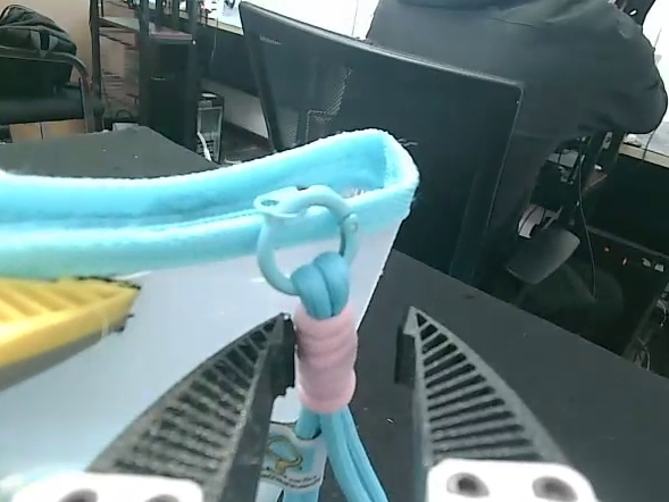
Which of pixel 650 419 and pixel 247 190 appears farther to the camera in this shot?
pixel 650 419

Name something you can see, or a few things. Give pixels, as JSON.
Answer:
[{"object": "slider", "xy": [303, 206]}, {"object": "cord", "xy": [325, 364]}]

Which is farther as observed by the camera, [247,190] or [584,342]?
[584,342]

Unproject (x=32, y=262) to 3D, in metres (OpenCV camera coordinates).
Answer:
(-0.058, 0.002, 0.099)

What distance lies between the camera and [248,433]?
0.309 feet

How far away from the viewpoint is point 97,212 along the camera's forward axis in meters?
0.107

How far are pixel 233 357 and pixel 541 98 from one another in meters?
0.668

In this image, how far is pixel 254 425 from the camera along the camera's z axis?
9.9 centimetres

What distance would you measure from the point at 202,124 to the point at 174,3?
435mm

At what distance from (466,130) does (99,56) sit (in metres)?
1.772

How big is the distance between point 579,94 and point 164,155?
0.536m

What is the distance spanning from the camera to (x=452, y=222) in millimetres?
701

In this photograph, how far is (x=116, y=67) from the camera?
1915mm

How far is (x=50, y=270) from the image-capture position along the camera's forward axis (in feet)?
0.328

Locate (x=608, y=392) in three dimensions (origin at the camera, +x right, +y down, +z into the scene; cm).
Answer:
(19.9, 10.3, 37.8)

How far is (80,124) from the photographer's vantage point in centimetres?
174.2

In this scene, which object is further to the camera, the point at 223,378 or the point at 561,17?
the point at 561,17

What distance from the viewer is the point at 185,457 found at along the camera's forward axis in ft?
0.277
